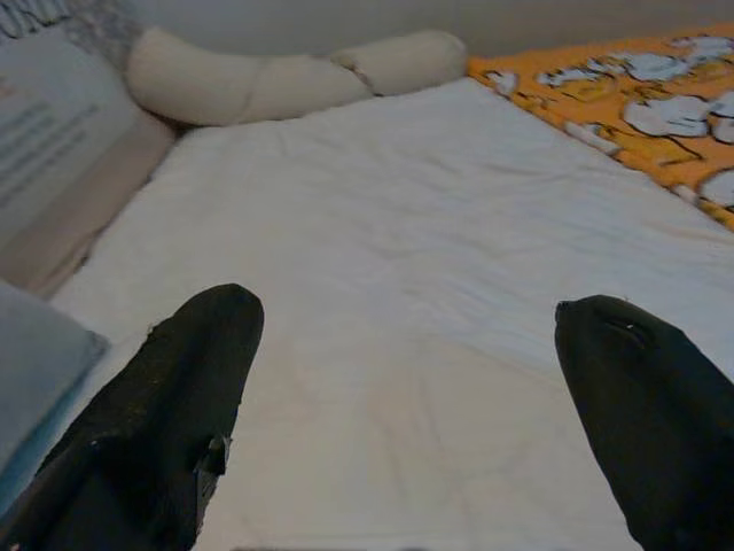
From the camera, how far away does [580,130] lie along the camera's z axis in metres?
0.738

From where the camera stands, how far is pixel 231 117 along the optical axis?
3.397 feet

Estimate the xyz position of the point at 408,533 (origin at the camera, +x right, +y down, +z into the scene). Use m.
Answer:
(0.024, 0.162, 0.290)

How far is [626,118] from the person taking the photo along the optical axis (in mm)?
746

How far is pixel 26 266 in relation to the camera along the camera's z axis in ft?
1.934

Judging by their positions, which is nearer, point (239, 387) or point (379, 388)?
point (239, 387)

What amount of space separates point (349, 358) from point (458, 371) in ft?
0.316

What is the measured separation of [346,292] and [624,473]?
425mm

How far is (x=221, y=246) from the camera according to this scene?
2.020 feet

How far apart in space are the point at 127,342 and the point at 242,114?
2.312ft

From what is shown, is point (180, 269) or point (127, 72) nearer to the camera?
point (180, 269)

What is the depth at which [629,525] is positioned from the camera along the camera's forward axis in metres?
0.076

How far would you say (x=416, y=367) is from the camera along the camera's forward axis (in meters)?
0.397

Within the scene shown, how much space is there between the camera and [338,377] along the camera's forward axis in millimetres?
400

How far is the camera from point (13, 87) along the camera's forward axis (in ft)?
2.178

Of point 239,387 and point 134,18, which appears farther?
point 134,18

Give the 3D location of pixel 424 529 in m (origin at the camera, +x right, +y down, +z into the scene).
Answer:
(0.034, 0.160, 0.291)

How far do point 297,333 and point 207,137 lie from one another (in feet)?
2.335

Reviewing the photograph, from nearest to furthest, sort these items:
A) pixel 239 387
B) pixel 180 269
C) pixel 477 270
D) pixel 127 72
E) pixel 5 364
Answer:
pixel 239 387 → pixel 5 364 → pixel 477 270 → pixel 180 269 → pixel 127 72

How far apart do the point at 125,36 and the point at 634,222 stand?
104.2 centimetres

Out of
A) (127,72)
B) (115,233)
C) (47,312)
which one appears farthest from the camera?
(127,72)

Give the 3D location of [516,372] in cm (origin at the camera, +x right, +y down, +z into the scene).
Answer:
(11.9, 8.0, 38.0)

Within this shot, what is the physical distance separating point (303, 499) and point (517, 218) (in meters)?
0.406
